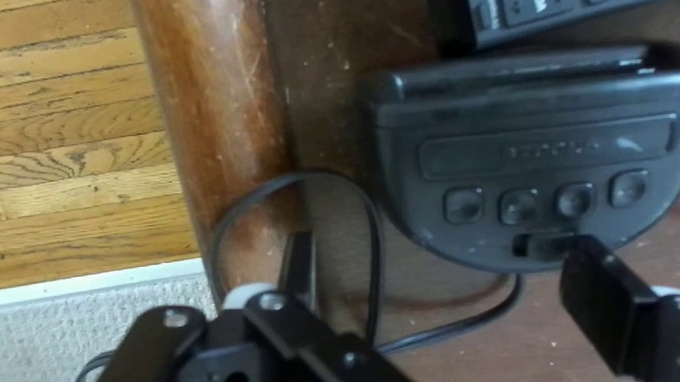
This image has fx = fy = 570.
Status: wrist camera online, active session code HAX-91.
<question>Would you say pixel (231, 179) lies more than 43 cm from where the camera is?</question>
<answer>no</answer>
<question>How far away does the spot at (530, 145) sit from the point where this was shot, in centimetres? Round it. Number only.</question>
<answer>16</answer>
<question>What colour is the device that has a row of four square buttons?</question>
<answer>The device is black.</answer>
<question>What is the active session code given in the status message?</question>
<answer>The active session code is HAX-91.</answer>
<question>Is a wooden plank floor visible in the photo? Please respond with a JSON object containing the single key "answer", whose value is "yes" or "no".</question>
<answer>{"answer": "yes"}</answer>
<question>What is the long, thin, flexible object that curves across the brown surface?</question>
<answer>A cable</answer>
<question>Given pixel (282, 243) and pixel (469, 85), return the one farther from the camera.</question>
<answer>pixel (282, 243)</answer>
